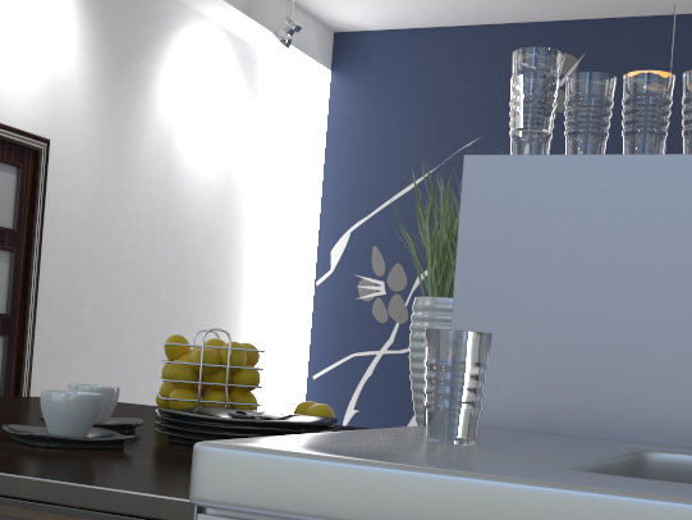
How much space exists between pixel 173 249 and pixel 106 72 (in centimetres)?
128

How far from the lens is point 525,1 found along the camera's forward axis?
7.91 m

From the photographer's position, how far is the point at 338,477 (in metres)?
0.92

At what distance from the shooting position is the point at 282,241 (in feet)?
29.2

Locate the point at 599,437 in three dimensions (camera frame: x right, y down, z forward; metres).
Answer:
(0.35, 0.24, 1.56)

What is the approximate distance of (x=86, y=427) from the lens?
4.67 feet

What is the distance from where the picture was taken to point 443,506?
0.88 meters

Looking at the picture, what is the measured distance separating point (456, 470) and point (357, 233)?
7798 millimetres

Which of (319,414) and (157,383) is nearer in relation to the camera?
(319,414)

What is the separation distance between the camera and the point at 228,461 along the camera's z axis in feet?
3.14

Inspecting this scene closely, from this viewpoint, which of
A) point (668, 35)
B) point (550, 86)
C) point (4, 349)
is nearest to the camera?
point (550, 86)

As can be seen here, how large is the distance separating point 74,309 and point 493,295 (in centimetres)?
514

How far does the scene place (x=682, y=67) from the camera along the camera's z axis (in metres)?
7.89

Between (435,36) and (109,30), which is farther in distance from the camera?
(435,36)

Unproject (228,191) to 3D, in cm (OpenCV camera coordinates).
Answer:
(-84, -48, 808)

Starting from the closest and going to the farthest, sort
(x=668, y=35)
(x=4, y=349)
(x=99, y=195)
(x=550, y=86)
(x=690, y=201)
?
(x=690, y=201) → (x=550, y=86) → (x=4, y=349) → (x=99, y=195) → (x=668, y=35)

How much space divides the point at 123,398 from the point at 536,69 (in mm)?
5630

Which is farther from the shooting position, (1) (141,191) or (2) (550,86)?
(1) (141,191)

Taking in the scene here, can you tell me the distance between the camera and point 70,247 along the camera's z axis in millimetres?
6410

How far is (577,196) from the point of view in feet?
5.27

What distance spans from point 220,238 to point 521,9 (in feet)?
8.60

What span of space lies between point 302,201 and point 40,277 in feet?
11.1

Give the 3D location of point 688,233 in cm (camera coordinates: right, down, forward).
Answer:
(46, -3, 154)
